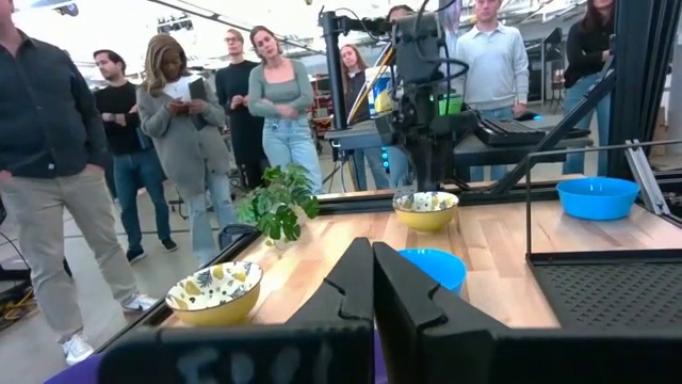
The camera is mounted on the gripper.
[request] Could you work out how far sideways the hand needs to shift to line up with the patterned bowl near <207, 308>?
[reply] 6.9 inches left
[request] How far to go forward till I'm level with the patterned bowl near <207, 308>?
[reply] 9.7 inches
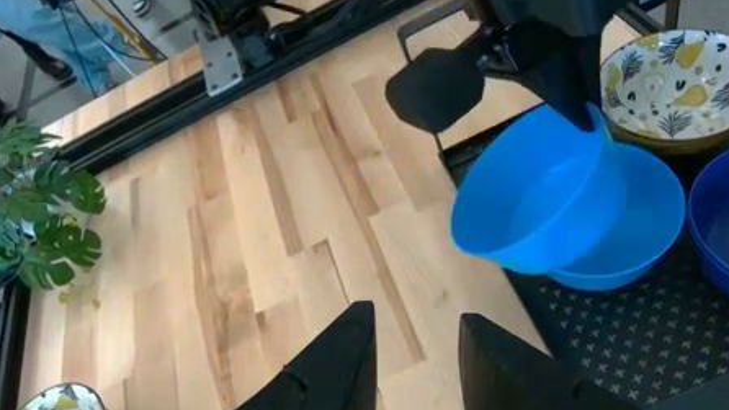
[request] Could you work out how far sideways the hand needs to shift to line up with the patterned bowl near <685, 79>?
[reply] 10.0 inches right
[request] How far to go forward till I'm level with the patterned bowl near <685, 79>?
[reply] 14.3 inches
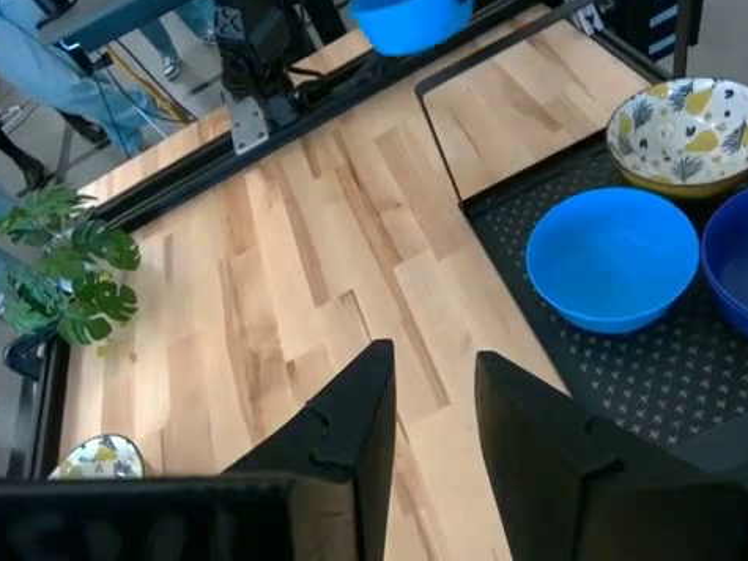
[request] Could you work out how far sideways the hand needs to shift to line up with the cream pear-print bowl near <693, 128>?
[reply] 9.9 inches right
[request] How far to go forward till I'm level with the cream pear-print bowl near <693, 128>?
[reply] 14.2 inches
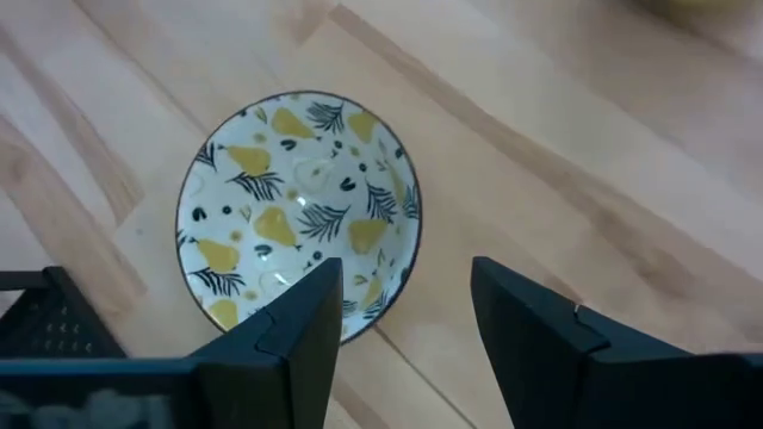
[request] Could you work out how far sideways the hand needs to shift to line up with the bowl near <301, 196>?
[reply] 2.2 inches left
[request] How far to go forward till I'm level with the bowl near <301, 196>?
[reply] 4.6 inches
